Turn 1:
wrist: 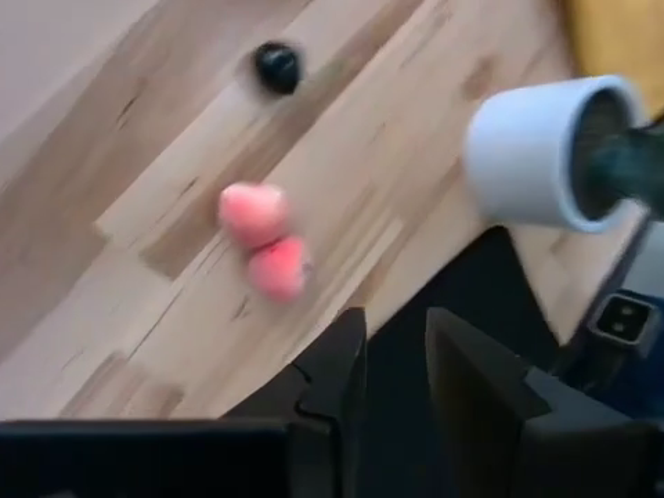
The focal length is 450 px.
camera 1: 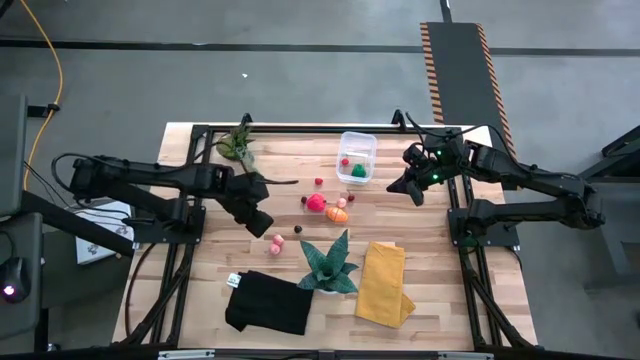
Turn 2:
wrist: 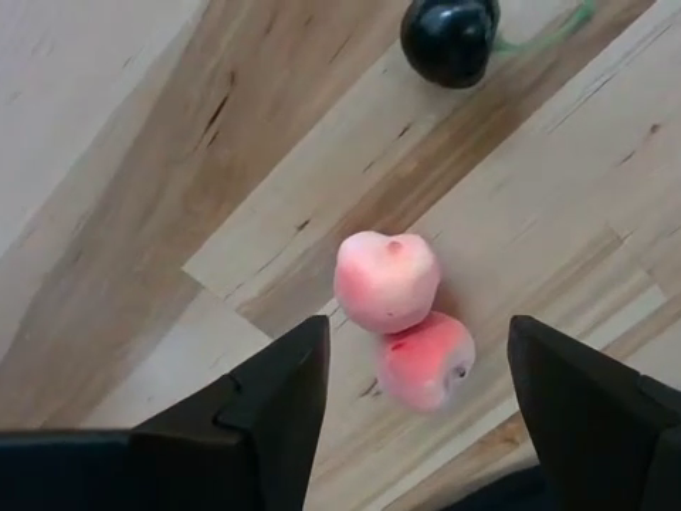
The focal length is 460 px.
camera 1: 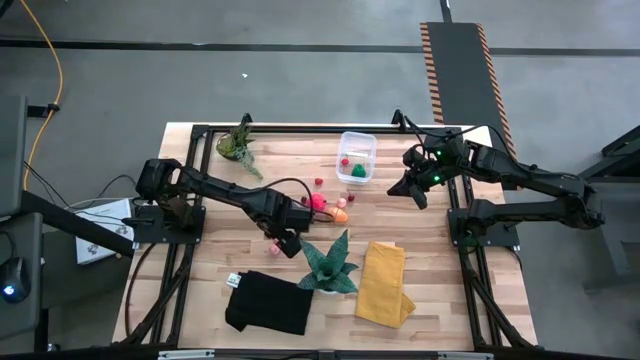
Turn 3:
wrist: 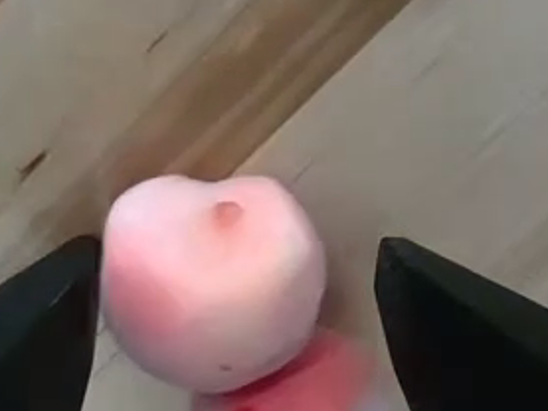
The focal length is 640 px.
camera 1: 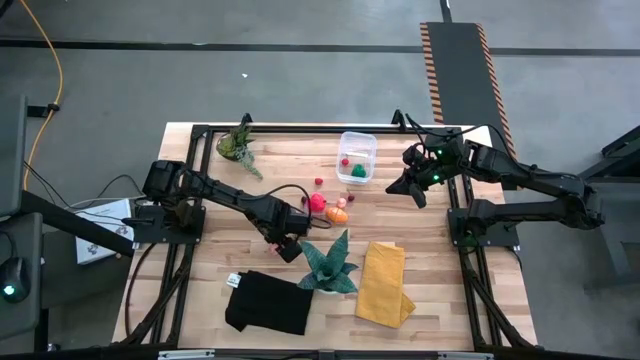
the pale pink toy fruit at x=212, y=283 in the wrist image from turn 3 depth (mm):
84
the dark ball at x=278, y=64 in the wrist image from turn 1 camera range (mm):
211
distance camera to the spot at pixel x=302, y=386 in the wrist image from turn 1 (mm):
67
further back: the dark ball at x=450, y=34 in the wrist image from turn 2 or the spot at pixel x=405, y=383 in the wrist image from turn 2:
spot at pixel x=405, y=383 in the wrist image from turn 2
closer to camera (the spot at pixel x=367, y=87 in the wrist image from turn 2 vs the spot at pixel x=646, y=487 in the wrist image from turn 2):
spot at pixel x=646, y=487 in the wrist image from turn 2
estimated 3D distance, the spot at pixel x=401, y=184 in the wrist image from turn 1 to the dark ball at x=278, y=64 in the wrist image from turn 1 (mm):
107
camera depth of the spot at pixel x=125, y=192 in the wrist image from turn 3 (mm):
94
